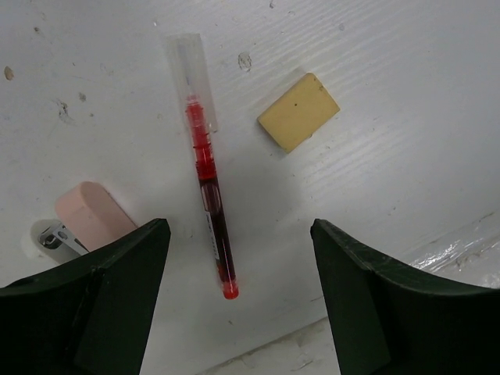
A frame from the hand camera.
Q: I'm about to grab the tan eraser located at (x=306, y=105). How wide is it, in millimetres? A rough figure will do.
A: About 22 millimetres.
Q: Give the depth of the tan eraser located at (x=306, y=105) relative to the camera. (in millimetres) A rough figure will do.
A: 138 millimetres.
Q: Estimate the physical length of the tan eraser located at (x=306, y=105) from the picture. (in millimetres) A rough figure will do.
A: 32 millimetres or so.
